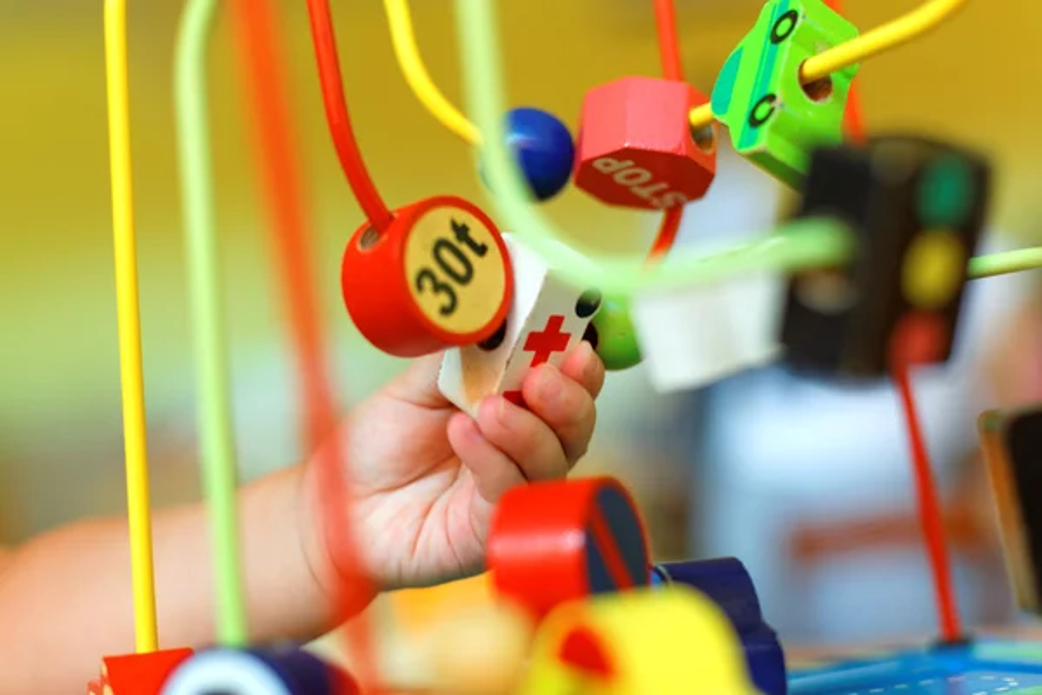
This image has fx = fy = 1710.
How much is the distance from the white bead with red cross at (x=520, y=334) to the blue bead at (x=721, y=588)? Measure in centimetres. About 6 cm.
